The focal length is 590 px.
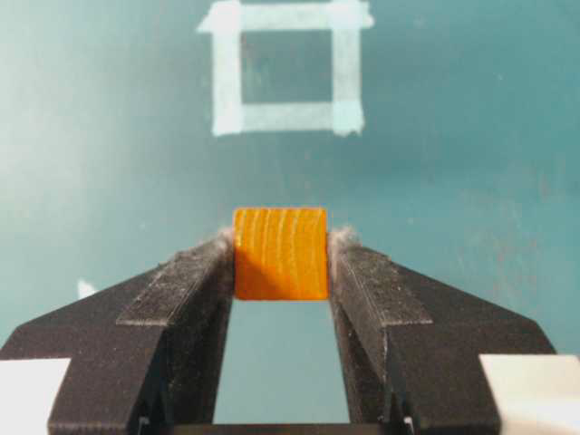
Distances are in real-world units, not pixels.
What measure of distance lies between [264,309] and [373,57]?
0.121m

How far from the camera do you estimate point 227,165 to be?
0.850 feet

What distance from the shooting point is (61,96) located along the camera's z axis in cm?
26.1

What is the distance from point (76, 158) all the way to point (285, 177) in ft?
0.303

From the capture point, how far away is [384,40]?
0.263m

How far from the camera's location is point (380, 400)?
120 mm

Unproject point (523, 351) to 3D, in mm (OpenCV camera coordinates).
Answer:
(33, 18, 82)

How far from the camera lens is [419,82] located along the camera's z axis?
0.261 meters

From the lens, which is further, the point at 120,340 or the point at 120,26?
the point at 120,26

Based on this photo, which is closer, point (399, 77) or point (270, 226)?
point (270, 226)

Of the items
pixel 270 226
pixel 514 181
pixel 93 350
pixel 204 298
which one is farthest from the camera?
pixel 514 181

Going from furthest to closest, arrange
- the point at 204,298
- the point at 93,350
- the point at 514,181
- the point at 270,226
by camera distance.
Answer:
1. the point at 514,181
2. the point at 270,226
3. the point at 204,298
4. the point at 93,350

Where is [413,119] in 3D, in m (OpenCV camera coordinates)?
(0.056, -0.047, 0.260)

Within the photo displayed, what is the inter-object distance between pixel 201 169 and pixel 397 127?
88mm

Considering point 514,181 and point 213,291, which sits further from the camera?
point 514,181

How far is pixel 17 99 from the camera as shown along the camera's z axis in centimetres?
26.0

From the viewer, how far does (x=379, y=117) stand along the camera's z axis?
26.1 cm

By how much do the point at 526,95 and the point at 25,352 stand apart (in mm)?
243

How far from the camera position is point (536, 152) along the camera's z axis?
0.260 metres

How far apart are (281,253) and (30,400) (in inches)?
3.01

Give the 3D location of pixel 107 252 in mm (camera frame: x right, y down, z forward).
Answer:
(-78, 12, 257)

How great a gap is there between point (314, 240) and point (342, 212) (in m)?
0.115

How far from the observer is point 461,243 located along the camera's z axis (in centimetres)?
25.7
